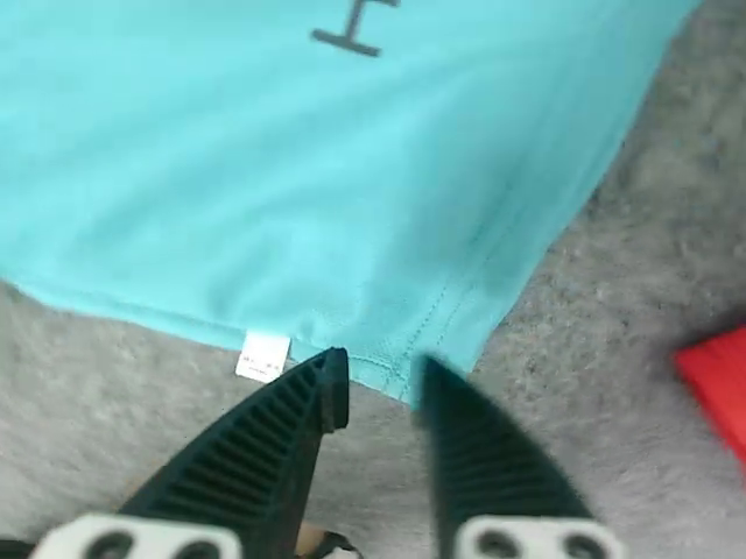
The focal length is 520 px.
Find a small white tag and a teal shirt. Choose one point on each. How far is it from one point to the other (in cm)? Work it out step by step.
Small white tag: at (262, 358), depth: about 19.8 cm
Teal shirt: at (347, 174), depth: about 16.7 cm
Difference across the image: about 7.2 cm
Depth difference = 19.8 - 16.7 = 3.1 cm
Straight-line distance = sqrt(difference across the image^2 + depth difference^2) = sqrt(7.2^2 + 3.1^2) = 7.8 cm
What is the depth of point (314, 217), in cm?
17.3
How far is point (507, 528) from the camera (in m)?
0.074
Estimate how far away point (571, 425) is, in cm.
20.9
